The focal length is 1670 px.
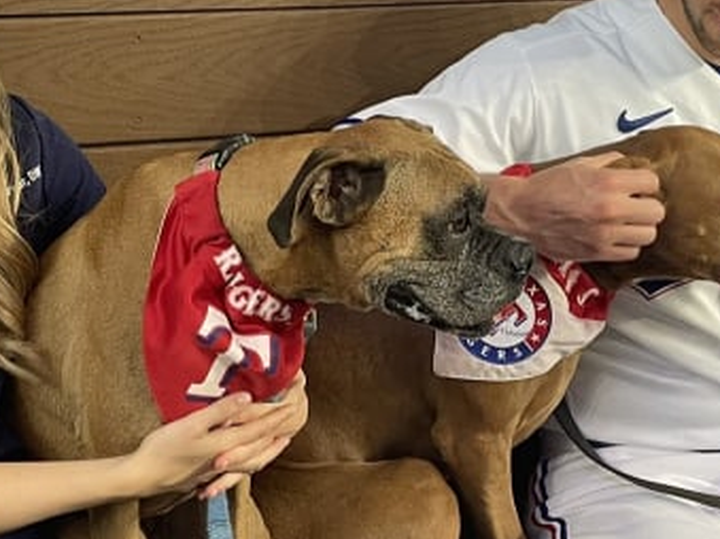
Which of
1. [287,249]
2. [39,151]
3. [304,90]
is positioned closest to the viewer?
[287,249]

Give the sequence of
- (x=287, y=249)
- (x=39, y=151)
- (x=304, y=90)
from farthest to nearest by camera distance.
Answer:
(x=304, y=90)
(x=39, y=151)
(x=287, y=249)

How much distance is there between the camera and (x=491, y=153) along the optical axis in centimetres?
236

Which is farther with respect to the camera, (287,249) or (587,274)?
(587,274)

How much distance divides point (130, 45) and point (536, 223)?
76 cm

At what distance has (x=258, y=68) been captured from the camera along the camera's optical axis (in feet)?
8.63

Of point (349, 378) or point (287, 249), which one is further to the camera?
point (349, 378)

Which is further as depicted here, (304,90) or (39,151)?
(304,90)

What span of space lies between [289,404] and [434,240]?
301 millimetres

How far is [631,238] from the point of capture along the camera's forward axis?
214 centimetres

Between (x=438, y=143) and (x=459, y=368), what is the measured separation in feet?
1.27

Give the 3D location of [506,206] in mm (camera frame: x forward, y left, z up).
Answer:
(2130, -184, 80)

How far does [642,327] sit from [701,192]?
12.4 inches

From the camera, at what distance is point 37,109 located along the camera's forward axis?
7.70 ft

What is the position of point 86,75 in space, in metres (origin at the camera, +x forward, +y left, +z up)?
(2.51, 0.42, 0.30)

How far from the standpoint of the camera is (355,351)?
2500mm

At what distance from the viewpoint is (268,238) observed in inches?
74.3

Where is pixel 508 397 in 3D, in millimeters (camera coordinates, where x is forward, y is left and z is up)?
(2375, -207, -179)

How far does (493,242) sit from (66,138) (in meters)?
0.70

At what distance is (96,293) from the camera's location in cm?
206

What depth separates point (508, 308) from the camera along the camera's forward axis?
2.06 metres

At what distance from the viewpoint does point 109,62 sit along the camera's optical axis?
2517 millimetres

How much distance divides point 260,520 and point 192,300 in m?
0.52
